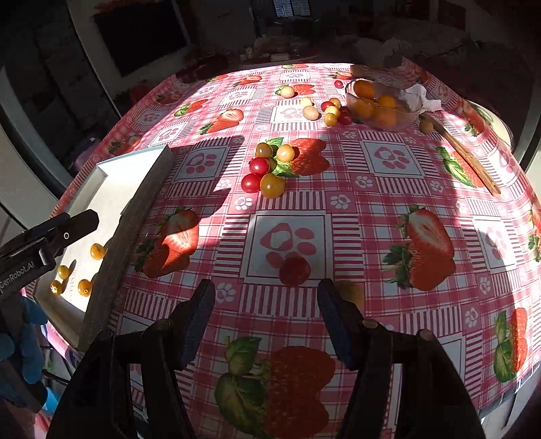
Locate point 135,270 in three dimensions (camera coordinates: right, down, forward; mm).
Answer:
(-139, 43, 189)

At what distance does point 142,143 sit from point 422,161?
50.8 centimetres

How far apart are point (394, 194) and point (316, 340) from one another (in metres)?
0.159

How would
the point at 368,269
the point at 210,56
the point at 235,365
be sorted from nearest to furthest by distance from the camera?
the point at 235,365 < the point at 368,269 < the point at 210,56

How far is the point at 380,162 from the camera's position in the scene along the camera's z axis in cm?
20.8

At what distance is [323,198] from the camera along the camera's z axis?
0.640 feet

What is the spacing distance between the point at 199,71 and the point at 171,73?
1.385 feet

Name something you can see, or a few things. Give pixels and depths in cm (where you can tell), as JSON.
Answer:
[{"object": "yellowish fruit", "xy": [352, 292], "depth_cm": 14.3}, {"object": "red tomato", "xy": [295, 268], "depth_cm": 14.6}, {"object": "wooden stick", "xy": [469, 157]}, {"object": "tray", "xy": [135, 216], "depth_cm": 21.1}]

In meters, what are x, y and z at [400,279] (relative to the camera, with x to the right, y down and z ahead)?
(0.108, 0.039, 0.138)

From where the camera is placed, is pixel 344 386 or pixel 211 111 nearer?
pixel 344 386

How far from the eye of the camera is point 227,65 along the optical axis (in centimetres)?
273.5

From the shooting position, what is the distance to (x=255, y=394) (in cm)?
11.4

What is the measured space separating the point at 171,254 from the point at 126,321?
0.287 ft

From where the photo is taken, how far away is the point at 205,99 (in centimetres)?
42.9

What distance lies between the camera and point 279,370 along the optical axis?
4.82 inches

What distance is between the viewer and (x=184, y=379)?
0.412 ft

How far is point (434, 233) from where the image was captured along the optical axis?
5.88 inches

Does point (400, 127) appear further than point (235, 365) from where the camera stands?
Yes
